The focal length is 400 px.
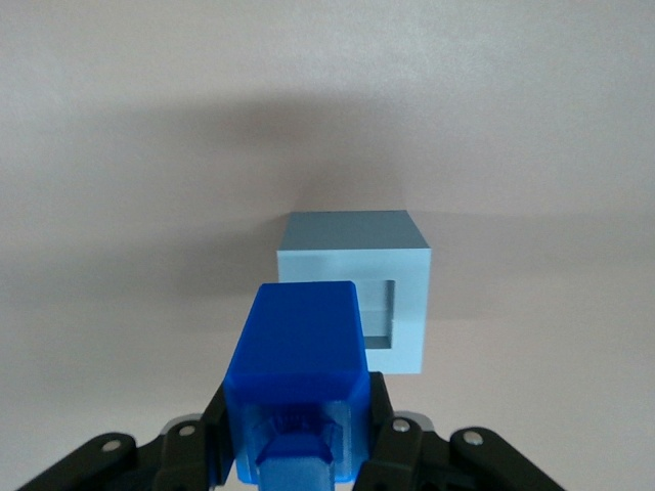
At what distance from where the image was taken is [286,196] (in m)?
0.300

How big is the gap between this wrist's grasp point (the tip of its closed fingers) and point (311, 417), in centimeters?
3.2

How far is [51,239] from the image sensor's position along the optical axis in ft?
1.022

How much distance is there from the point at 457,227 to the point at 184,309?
0.236 meters

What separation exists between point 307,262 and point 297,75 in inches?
5.24

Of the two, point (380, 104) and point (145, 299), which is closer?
point (380, 104)

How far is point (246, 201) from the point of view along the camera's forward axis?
0.302 meters

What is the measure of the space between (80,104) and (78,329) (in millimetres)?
190

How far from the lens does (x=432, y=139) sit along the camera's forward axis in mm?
286

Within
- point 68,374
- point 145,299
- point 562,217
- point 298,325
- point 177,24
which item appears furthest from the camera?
point 68,374

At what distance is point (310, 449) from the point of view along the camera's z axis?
108mm

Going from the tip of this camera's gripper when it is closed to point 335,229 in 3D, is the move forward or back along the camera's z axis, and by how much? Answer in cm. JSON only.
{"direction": "forward", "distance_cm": 11.0}

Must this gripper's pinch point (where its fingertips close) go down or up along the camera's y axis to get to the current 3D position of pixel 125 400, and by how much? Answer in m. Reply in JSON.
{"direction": "down", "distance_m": 0.092}

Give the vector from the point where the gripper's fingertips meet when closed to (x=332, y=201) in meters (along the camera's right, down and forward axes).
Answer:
(0.010, -0.088, 0.147)

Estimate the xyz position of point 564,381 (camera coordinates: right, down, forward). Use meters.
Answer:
(0.216, 0.126, 0.364)

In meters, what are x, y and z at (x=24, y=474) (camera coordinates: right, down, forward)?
(-0.314, 0.233, 0.400)

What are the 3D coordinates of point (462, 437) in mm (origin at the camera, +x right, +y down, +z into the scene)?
(33, 48, 99)

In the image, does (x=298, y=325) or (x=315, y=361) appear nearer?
(x=315, y=361)

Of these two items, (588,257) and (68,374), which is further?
(68,374)

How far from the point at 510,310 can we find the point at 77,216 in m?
0.361

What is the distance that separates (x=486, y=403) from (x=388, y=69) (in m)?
0.310

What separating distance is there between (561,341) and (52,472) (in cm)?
37.4

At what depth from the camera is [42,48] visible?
263 millimetres

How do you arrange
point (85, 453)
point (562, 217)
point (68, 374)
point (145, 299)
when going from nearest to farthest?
point (85, 453) < point (562, 217) < point (145, 299) < point (68, 374)

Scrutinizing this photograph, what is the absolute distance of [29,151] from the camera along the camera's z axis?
0.943 ft

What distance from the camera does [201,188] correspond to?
0.977 feet

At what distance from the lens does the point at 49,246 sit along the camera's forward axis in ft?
1.028
